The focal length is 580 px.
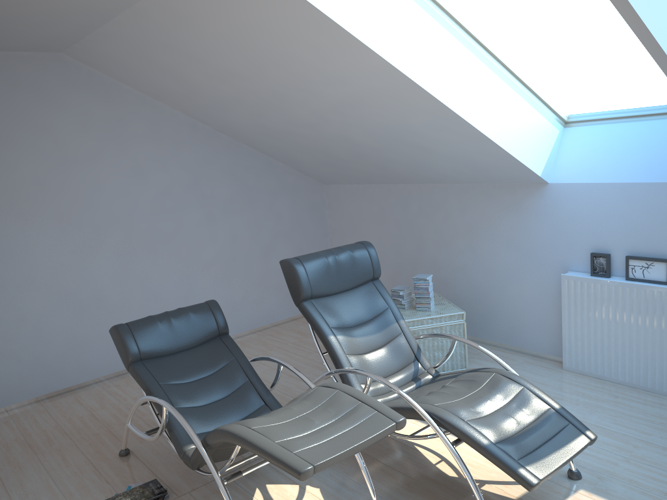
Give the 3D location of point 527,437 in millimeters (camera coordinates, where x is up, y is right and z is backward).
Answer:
(-956, 989, -2938)

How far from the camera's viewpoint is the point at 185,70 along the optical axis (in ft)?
14.8

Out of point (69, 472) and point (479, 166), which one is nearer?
point (69, 472)

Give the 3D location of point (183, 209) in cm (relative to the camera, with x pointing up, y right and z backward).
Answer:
(40, -149, -574)

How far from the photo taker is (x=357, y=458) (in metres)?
3.15

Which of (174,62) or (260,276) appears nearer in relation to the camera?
(174,62)

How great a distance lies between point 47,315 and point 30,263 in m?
0.48

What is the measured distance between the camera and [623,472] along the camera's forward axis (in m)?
3.26

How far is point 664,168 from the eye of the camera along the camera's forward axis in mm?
3996

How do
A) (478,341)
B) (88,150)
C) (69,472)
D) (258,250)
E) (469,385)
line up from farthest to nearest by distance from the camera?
(258,250)
(478,341)
(88,150)
(69,472)
(469,385)

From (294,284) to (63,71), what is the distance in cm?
295

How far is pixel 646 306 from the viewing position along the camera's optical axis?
13.4ft

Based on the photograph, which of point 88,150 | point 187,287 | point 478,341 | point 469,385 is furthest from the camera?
point 187,287

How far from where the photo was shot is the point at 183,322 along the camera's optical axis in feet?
12.8

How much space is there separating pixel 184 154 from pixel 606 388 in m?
4.26

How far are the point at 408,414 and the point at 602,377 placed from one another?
6.93ft

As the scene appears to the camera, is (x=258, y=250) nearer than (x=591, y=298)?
No

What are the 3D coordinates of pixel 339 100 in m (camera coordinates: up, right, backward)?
(1.09, 0.04, -4.19)

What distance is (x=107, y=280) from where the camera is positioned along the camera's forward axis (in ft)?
17.5

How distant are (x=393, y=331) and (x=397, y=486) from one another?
40.0 inches

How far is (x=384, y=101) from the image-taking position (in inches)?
157

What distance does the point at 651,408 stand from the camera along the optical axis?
3.94 meters

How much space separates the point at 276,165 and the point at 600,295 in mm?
3580
